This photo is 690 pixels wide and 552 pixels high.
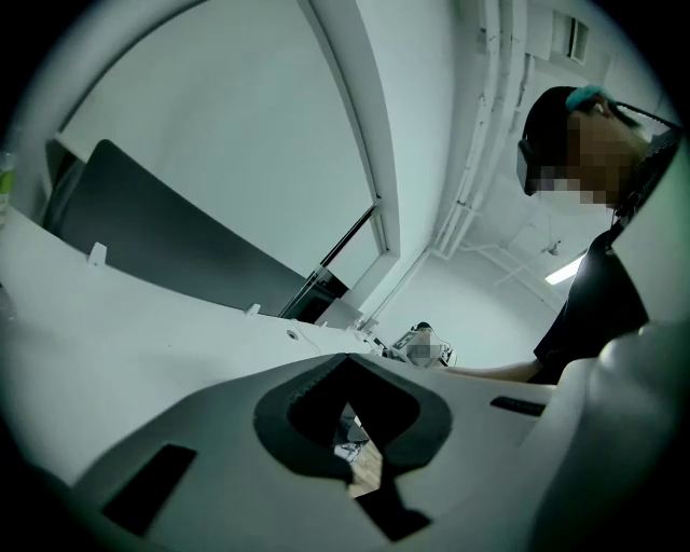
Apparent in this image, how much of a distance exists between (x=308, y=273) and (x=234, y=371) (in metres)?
0.768

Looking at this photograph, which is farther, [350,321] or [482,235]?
[482,235]

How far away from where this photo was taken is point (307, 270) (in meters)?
1.024

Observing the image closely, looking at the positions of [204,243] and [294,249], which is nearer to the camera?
[204,243]

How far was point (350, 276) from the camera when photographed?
1.648m

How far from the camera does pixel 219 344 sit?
1.185ft

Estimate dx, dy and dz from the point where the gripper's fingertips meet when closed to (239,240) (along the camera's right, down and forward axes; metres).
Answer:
(-0.316, -0.158, 0.319)

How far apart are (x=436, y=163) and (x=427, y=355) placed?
159.0cm

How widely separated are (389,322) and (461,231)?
1860 millimetres

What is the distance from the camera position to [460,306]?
2.499 m

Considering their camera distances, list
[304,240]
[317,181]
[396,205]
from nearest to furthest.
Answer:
[317,181] < [304,240] < [396,205]

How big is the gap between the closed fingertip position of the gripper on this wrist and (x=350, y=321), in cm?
152.6

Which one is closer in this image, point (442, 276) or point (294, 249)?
point (294, 249)

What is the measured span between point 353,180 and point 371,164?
17.4 cm

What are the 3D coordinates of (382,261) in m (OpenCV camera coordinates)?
(0.446, -0.175, 1.873)

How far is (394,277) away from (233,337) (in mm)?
2023

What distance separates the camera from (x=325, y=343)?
37.37 inches

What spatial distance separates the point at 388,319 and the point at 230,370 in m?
2.639

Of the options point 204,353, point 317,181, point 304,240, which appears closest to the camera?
point 204,353

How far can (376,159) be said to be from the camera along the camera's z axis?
80.4 centimetres

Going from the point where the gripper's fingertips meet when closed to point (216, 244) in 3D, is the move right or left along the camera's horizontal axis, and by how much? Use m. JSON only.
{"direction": "left", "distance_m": 0.362}

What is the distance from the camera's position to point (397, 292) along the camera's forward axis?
2.727m

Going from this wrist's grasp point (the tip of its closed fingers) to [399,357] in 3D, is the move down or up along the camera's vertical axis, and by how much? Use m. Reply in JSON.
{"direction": "down", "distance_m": 0.100}

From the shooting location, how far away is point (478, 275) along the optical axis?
2.552 meters

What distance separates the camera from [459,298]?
253.6cm

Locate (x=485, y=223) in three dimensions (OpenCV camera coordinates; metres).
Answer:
(2.347, -0.875, 2.134)

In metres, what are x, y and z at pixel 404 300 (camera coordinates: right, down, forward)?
(1.057, 0.418, 2.723)
